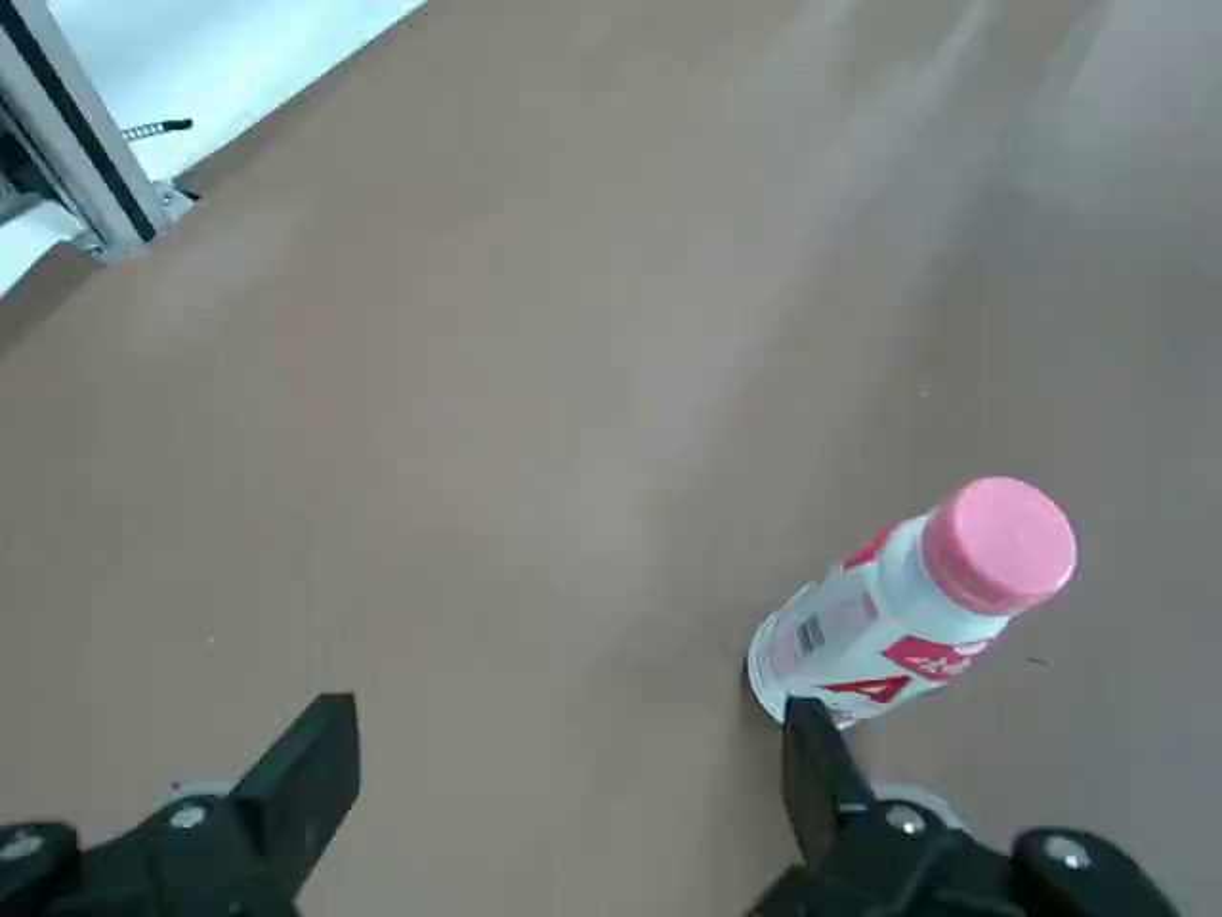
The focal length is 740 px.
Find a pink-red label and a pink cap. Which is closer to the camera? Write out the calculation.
Pink-red label: at (930, 660), depth ~ 25.9 cm
Pink cap: at (999, 545), depth ~ 22.0 cm
Depths: 22.0 < 25.9
Closer: pink cap
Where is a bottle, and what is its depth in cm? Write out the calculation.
Position in the image: (902, 616)
Edges: (866, 544), (958, 673)
Apparent span = sqrt((958 - 866)**2 + (673 - 544)**2) = 158 px
True span ~ 5.5 cm
Depth = focal length * true span / apparent span = 740 * 5.5 / 158 = 25.8 cm
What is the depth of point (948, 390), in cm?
49.1
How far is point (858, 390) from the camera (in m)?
0.48
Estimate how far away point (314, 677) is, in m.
0.38
